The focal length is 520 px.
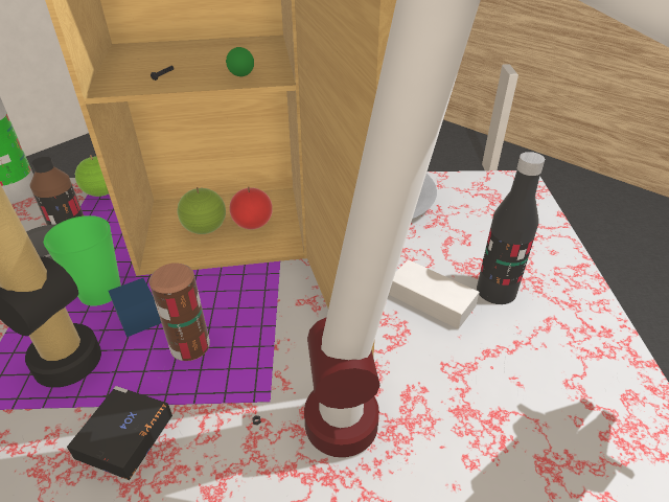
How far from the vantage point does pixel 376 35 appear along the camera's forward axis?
1.280ft

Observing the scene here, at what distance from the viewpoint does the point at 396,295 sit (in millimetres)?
787

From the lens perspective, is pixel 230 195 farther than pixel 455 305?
Yes

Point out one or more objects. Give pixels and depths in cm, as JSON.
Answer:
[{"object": "ball", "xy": [239, 62], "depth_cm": 67.1}, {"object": "cup", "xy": [88, 263], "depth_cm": 72.0}, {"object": "bottle", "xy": [53, 192], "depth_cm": 86.7}]

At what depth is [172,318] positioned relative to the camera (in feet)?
2.109

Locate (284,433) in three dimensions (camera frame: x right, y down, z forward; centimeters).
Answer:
(-5.9, 21.6, 61.9)

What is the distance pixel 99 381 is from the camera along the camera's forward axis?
676mm

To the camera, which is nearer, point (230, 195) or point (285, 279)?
point (285, 279)

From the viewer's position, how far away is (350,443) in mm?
575

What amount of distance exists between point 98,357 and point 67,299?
10.7 cm

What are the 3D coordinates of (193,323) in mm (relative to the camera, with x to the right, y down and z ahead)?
(-178, 92, 662)

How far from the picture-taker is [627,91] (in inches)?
97.34

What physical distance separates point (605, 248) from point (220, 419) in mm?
2117

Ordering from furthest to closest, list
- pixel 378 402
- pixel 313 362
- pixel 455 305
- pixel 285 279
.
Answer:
1. pixel 285 279
2. pixel 455 305
3. pixel 378 402
4. pixel 313 362

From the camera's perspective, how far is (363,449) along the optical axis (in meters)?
0.594

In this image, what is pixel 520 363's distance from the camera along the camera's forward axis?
2.289 ft

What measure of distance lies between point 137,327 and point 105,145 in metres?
0.254

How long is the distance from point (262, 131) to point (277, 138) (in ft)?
0.097
